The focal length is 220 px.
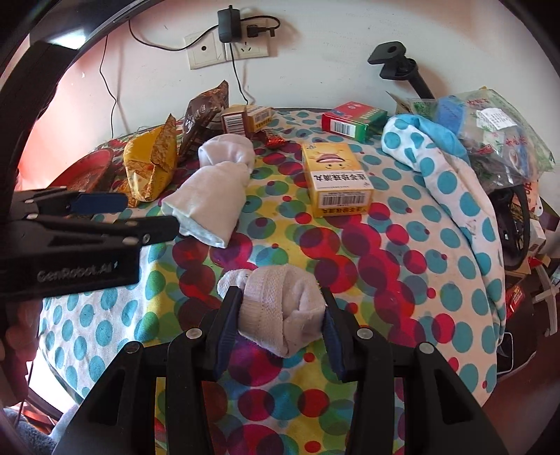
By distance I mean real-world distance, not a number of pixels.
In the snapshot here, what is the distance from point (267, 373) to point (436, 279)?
14.1cm

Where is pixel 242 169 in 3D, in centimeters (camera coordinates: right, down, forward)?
(-3.0, -5.6, 17.1)

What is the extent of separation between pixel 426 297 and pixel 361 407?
0.120 metres

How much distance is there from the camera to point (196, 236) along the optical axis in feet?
0.547

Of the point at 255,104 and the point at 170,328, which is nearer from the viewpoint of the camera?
the point at 170,328

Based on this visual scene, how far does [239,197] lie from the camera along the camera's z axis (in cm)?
16.5

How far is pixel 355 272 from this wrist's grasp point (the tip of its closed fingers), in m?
0.059

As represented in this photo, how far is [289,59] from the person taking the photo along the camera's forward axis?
30.2cm

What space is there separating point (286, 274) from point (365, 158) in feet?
0.673

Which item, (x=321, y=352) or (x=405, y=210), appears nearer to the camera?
(x=321, y=352)

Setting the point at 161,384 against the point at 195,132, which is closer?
the point at 161,384

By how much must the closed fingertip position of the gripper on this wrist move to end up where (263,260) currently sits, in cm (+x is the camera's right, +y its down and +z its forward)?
(-1.2, -1.9, 3.2)

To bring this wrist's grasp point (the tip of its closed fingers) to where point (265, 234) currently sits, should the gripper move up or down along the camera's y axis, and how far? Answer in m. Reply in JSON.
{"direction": "up", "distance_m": 0.039}

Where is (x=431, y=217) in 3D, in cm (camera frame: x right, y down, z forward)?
(15.1, -2.0, 17.2)

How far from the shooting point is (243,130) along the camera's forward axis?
23.6cm

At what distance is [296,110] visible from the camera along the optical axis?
1.164 ft

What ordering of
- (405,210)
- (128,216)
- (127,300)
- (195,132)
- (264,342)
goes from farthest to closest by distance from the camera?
(195,132), (128,216), (405,210), (127,300), (264,342)

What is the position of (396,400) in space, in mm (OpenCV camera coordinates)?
(72, 99, 88)

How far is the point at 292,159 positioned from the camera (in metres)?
0.247

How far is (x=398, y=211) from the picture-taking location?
180 millimetres

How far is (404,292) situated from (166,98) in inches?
22.16

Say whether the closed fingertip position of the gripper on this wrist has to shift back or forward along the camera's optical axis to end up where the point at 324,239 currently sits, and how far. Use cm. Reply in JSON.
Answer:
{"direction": "forward", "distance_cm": 4.0}

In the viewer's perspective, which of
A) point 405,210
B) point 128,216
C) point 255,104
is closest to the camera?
point 405,210

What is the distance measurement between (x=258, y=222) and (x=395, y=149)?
0.199 metres

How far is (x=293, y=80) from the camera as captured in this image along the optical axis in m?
0.336

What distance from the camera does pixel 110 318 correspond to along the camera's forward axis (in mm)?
135

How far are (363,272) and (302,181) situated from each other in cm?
11.4
